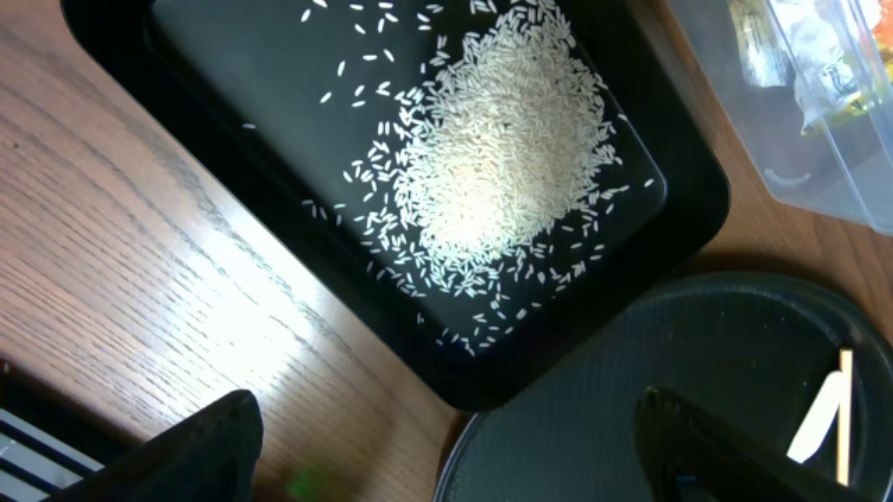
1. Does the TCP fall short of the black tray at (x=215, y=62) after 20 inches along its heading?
No.
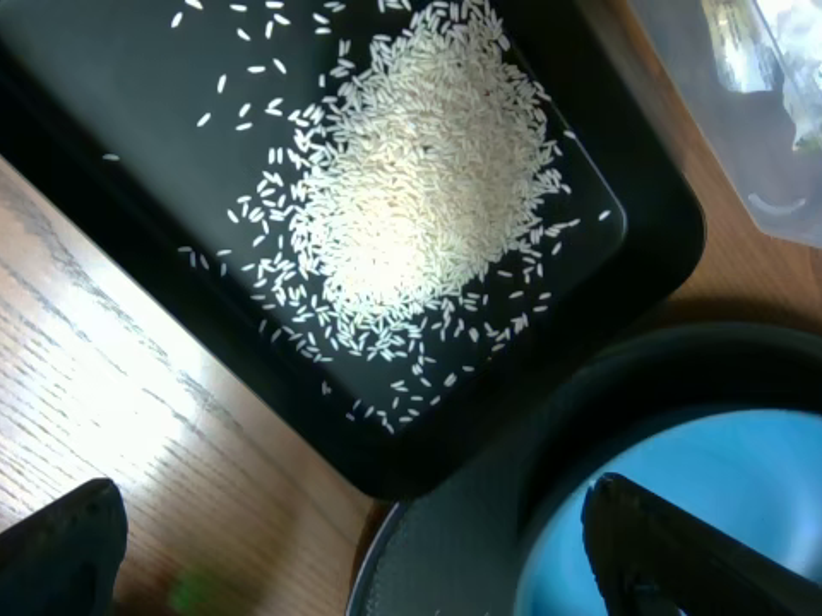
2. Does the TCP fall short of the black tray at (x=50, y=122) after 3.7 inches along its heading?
Yes.
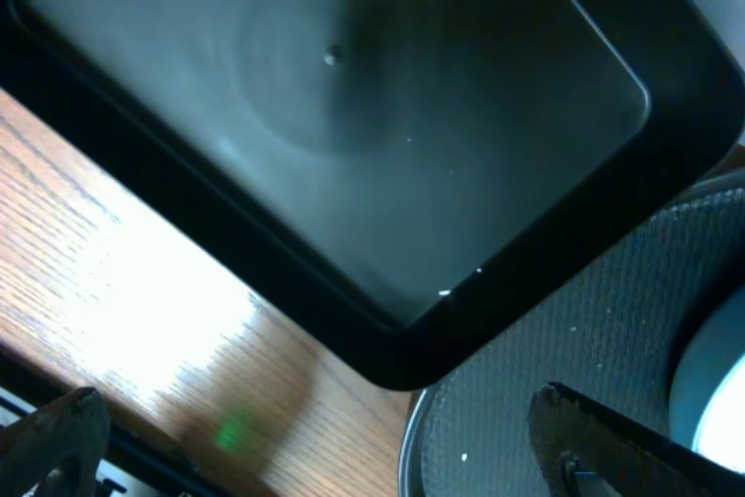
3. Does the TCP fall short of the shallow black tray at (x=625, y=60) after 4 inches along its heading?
Yes.
